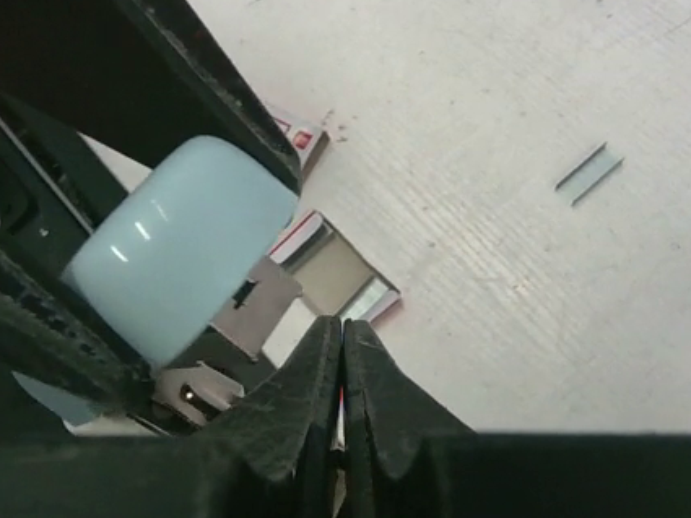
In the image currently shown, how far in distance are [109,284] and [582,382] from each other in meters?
0.287

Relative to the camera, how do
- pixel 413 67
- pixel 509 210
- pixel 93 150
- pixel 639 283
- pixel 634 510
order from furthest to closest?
pixel 93 150 → pixel 413 67 → pixel 509 210 → pixel 639 283 → pixel 634 510

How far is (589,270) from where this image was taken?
0.323 meters

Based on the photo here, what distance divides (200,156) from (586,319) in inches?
11.09

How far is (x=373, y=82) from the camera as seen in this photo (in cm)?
37.2

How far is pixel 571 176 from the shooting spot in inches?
13.18

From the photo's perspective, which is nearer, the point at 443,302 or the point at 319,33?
the point at 443,302

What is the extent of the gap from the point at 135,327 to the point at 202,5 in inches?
15.14

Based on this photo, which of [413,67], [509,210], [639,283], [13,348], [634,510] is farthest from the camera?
[413,67]

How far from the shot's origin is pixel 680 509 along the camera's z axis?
31mm

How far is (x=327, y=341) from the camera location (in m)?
0.126

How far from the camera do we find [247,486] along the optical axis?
4.1cm

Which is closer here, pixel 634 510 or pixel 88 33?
pixel 634 510

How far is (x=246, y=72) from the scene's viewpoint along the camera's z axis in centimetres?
39.2

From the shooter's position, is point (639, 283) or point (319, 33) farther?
point (319, 33)

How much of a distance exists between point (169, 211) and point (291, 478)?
0.032 m

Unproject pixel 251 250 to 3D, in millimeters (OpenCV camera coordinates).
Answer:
(-11, -1, 76)

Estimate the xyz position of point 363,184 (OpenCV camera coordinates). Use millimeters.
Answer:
(10, -42, 360)

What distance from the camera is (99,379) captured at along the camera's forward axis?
0.074 meters

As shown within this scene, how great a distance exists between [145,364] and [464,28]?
1.111ft

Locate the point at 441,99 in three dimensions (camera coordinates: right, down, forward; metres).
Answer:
(0.054, -0.090, 0.361)

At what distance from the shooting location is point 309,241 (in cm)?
35.0
